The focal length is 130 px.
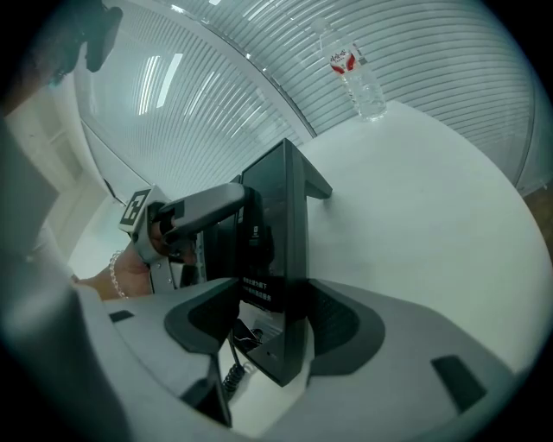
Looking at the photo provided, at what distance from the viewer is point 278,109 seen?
0.300 m

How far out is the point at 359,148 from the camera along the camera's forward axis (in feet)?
0.642

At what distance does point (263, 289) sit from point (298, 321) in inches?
1.39

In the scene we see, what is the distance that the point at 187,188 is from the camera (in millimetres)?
730

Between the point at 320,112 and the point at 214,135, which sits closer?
the point at 320,112

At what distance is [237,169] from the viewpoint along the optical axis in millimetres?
548

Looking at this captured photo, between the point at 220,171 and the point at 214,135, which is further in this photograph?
the point at 220,171

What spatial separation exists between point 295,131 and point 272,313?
0.456 meters

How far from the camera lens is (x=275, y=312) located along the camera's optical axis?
0.080 metres

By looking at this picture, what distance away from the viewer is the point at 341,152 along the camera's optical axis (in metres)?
0.223

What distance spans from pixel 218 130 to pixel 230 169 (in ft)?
0.585

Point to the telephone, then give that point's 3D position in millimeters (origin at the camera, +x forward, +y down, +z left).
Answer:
(277, 232), at (95, 11, -1)

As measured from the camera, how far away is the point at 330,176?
21.1 cm

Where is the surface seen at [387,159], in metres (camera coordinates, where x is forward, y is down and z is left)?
(0.145, -0.085, -0.159)

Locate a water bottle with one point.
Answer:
[354, 74]

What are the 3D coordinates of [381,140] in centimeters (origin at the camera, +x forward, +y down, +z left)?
(16.7, -13.3, -17.8)

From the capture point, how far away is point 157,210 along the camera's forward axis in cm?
11.9

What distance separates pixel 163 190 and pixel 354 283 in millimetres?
1207

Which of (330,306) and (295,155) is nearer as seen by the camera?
(330,306)
